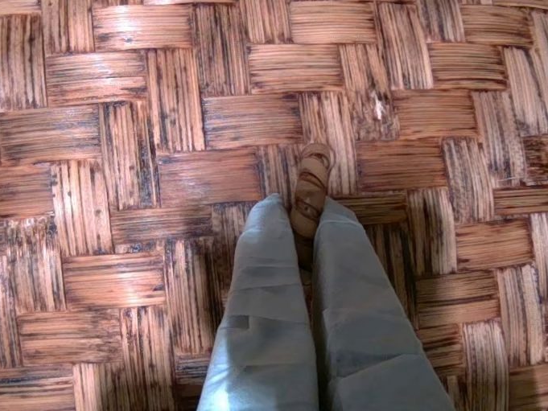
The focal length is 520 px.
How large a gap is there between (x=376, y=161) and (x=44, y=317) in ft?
0.354

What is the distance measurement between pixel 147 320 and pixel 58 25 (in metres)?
0.084

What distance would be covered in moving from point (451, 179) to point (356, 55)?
0.048 metres

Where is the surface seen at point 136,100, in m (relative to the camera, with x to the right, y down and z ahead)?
(-0.037, -0.028, 0.139)

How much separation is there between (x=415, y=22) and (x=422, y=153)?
4.1cm

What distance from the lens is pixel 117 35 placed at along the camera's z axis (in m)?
0.139

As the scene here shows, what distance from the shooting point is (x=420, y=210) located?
15.9 centimetres

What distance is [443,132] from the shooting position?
166 mm

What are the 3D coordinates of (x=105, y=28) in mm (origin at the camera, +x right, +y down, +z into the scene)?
(-45, -48, 139)

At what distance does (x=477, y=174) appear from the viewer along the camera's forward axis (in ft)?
0.535

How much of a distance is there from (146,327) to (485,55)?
0.133 metres

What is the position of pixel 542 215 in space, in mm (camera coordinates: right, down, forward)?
(81, 3, 161)

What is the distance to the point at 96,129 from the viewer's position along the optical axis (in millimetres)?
138

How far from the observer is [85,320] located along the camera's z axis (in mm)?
145

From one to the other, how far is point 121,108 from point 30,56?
2.8 cm

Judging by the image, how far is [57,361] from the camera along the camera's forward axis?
5.70 inches

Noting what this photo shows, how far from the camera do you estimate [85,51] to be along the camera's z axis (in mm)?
138

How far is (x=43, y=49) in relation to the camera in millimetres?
137
